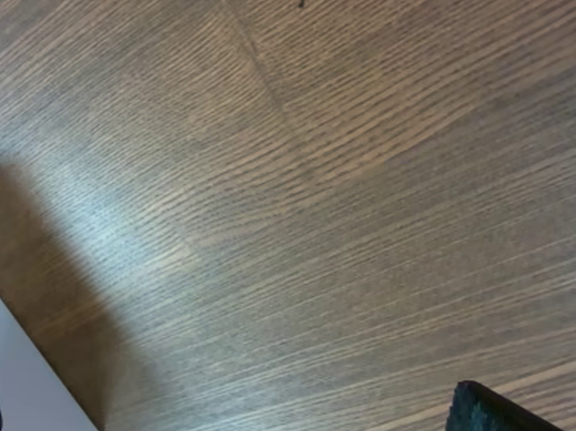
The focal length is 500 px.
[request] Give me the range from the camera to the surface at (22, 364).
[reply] It's roughly 27.2 centimetres from the lens.
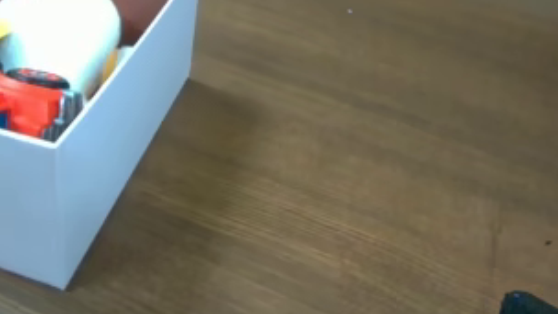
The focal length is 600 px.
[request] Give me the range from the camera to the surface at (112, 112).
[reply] It's roughly 26.5 centimetres from the lens.
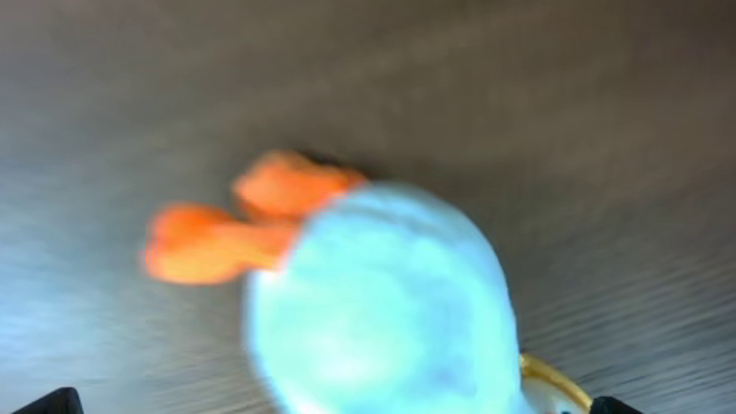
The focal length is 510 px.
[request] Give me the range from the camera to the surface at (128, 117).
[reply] It's roughly 20.0 centimetres from the lens.
